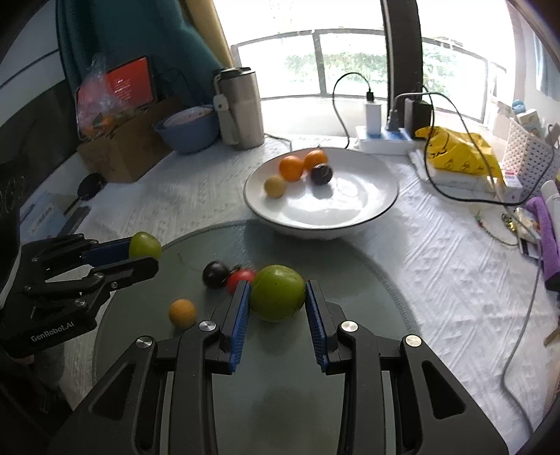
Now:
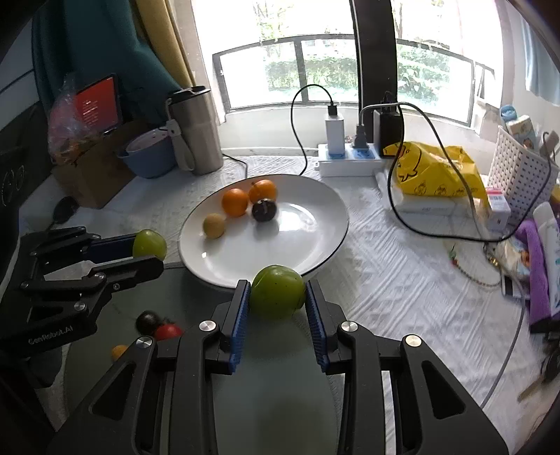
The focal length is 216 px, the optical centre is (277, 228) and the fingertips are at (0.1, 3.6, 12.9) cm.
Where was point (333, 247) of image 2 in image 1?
[385, 205]
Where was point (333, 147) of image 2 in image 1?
[371, 129]
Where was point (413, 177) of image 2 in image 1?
[443, 154]
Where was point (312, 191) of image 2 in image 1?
[361, 161]
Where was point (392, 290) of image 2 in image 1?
[436, 241]
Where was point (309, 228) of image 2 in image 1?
[361, 190]
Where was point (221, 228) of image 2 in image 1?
[281, 189]
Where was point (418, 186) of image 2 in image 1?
[447, 162]
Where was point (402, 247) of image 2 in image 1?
[438, 209]
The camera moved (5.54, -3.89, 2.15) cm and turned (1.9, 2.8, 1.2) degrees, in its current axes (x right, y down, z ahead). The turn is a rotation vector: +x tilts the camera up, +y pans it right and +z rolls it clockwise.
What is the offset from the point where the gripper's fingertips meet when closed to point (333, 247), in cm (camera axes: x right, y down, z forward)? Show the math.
Same point in image 1: (385, 205)
Lens distortion: too large to triangulate
Depth by eye ≈ 17.4 cm
Right of the camera ≈ 4.7 cm
Down from the camera ≈ 1.6 cm
Offset = (right, down, depth) - fingertips = (4.7, 1.6, 17.4) - (0.1, 3.6, 12.9) = (4.6, -2.0, 4.5) cm
Between the fingers? no
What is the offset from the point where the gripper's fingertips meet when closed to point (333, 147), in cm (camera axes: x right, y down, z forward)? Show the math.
Same point in image 1: (371, 129)
Lens distortion: too large to triangulate
Depth by eye ≈ 30.5 cm
Right of the camera ≈ 8.6 cm
Down from the camera ≈ -12.3 cm
Offset = (right, down, depth) - fingertips = (8.6, -12.3, 30.5) - (0.1, 3.6, 12.9) = (8.5, -15.9, 17.6) cm
Between the fingers? no
